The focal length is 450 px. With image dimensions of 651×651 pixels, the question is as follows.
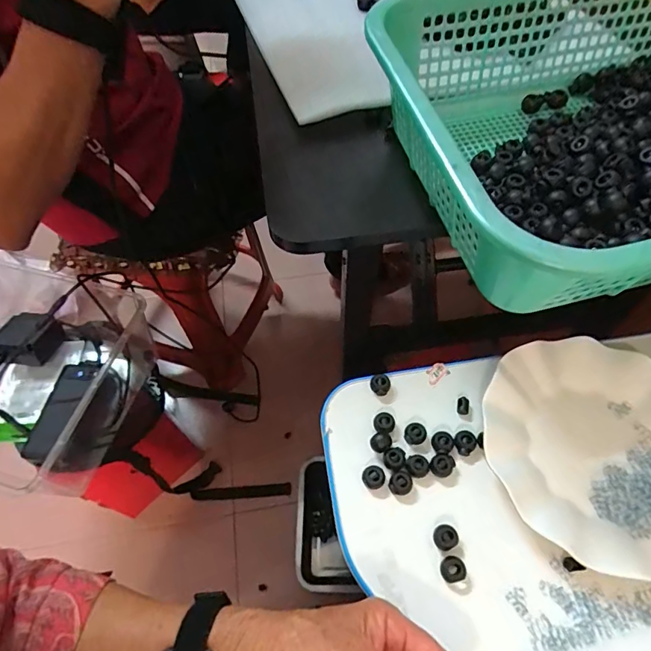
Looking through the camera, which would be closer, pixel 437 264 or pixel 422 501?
pixel 422 501

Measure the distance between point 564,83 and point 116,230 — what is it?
0.594 meters

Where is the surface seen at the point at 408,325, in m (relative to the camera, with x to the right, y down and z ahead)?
(0.108, 0.000, 0.588)

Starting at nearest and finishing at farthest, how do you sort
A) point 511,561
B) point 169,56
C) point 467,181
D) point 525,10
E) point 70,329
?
point 467,181 < point 511,561 < point 525,10 < point 70,329 < point 169,56

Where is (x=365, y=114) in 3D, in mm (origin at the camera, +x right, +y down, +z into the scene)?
(39, -205, 441)

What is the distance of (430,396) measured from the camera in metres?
0.404

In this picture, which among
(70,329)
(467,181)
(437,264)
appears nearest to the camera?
(467,181)

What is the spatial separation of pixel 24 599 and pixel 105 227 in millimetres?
490

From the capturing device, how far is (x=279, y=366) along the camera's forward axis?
1151 millimetres

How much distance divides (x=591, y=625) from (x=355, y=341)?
14.43 inches

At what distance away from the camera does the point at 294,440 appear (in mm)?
1049

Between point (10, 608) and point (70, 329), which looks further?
point (70, 329)

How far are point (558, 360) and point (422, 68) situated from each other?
28.8 cm

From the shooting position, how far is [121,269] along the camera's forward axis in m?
0.777

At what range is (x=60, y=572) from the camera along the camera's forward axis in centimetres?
32.7

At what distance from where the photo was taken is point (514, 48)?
0.420 meters

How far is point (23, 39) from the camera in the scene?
36.4 centimetres

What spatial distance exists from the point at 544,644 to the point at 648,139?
385mm

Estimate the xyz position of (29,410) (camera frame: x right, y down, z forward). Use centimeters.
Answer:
(-48.4, 13.9, 74.1)

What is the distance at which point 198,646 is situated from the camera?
284 millimetres

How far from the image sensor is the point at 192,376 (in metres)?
1.178

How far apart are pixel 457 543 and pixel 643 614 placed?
13.0cm

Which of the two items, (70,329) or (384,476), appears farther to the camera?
(70,329)
